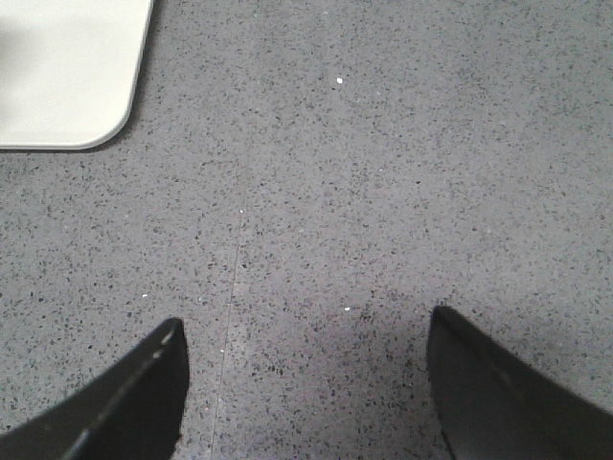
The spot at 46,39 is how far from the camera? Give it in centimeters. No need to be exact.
39 centimetres.
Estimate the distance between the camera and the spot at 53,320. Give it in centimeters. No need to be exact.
29 centimetres.
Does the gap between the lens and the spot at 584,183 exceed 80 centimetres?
No.
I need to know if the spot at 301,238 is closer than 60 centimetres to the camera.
Yes.
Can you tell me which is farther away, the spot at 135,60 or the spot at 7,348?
The spot at 135,60.
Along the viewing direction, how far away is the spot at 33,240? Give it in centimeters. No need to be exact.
32 centimetres.
